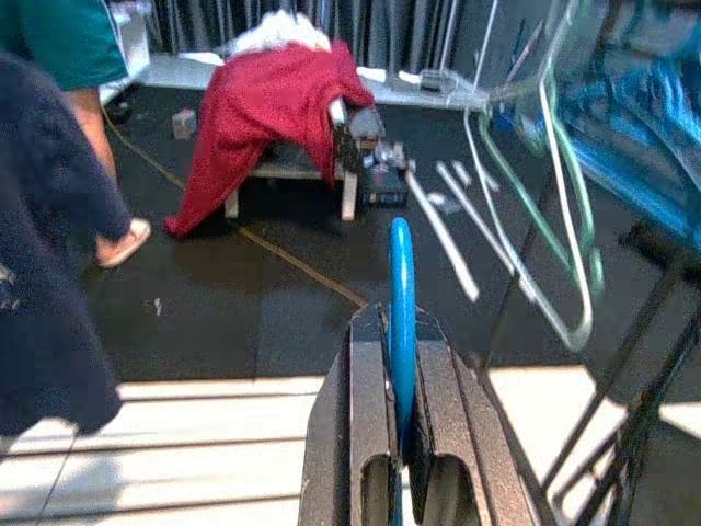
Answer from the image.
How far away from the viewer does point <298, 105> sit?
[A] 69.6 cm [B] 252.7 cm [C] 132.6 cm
C
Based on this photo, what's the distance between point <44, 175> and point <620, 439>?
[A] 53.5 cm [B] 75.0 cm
B
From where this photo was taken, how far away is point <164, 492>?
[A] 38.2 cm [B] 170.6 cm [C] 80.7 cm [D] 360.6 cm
C
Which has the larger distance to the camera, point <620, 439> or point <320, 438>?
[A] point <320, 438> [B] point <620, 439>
B
